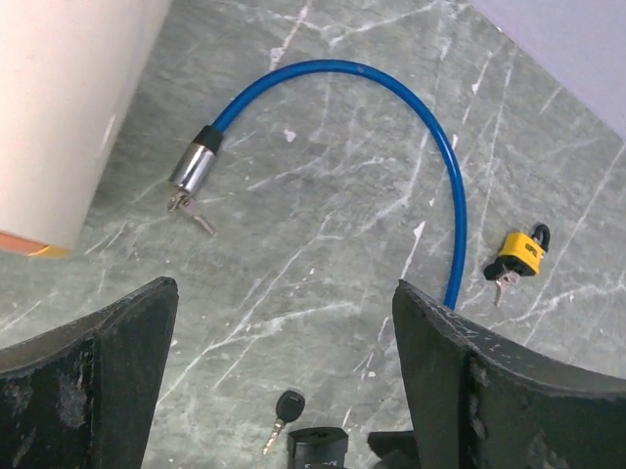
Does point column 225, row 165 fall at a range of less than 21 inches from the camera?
yes

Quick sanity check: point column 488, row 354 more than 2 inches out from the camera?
yes

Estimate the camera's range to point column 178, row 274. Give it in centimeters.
37.0 centimeters

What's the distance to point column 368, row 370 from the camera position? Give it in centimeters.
44.3 centimeters

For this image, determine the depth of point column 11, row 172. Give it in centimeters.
14.9 centimeters

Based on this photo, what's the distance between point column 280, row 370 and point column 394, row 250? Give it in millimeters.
174 millimeters

